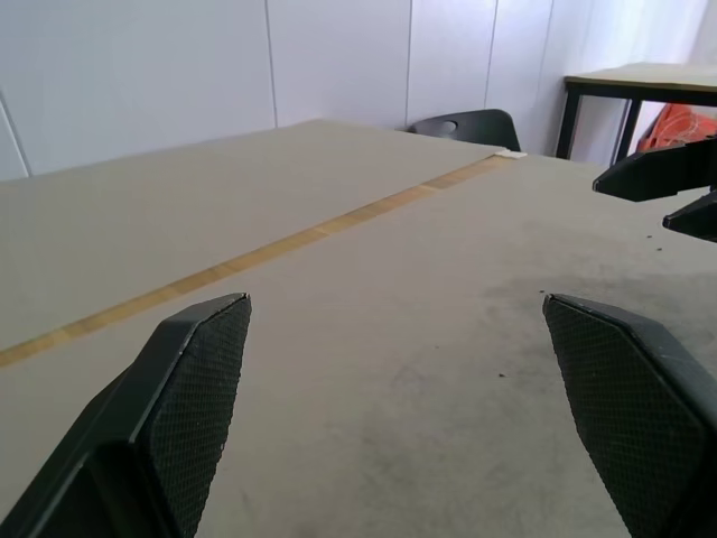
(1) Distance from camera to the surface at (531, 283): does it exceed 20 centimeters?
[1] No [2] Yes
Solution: 2
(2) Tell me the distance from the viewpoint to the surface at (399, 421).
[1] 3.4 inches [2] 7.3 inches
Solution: 2
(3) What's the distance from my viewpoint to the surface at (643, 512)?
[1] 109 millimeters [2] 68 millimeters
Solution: 2
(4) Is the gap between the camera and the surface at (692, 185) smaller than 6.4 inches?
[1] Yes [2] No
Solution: 2
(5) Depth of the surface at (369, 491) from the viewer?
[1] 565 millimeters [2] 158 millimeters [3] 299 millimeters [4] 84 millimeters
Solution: 2
